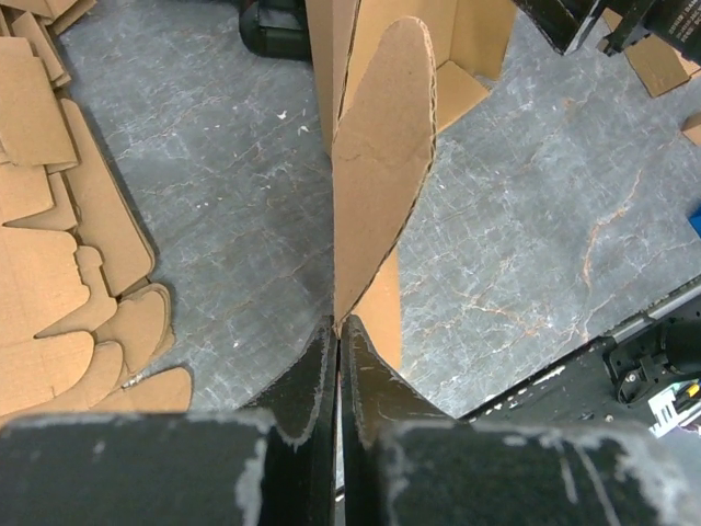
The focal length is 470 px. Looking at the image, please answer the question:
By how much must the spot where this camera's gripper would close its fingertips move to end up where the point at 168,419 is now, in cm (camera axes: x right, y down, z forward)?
(-0.9, -0.8, -11.6)

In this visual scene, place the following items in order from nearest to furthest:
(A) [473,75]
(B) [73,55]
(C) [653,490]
(C) [653,490] < (B) [73,55] < (A) [473,75]

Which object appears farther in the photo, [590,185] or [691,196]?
[691,196]

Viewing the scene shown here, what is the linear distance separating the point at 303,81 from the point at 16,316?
331mm

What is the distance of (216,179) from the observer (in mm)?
443

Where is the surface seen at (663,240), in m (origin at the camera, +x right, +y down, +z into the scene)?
(0.391, -0.028, 0.591)

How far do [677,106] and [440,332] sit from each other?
46.8 centimetres

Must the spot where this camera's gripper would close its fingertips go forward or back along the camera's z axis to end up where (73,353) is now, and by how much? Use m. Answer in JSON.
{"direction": "forward", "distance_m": 0.215}

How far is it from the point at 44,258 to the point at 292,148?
0.776ft

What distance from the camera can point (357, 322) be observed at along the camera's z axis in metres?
0.130

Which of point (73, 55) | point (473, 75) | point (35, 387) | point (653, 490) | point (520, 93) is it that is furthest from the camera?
point (520, 93)

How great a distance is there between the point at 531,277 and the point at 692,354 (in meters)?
0.192

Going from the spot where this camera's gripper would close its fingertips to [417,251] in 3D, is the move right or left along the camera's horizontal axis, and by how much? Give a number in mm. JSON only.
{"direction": "right", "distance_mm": 73}

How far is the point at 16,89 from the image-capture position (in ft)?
1.143

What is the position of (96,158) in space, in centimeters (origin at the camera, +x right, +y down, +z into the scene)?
(-20.8, -8.6, 38.5)

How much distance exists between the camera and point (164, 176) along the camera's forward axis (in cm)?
43.0

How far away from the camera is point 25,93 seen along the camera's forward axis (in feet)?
1.156

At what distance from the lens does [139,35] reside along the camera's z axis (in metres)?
0.441

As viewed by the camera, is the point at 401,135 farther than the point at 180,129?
No

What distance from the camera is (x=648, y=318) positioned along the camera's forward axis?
56.6cm

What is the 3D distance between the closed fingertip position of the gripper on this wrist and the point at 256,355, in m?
0.301

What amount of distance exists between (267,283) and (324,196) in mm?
103

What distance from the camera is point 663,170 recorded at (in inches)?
23.93

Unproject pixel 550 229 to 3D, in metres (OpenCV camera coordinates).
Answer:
(0.229, -0.038, 0.544)

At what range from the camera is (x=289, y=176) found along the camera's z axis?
0.464m

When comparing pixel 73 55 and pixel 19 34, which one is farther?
pixel 73 55

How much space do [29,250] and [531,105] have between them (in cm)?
53.5
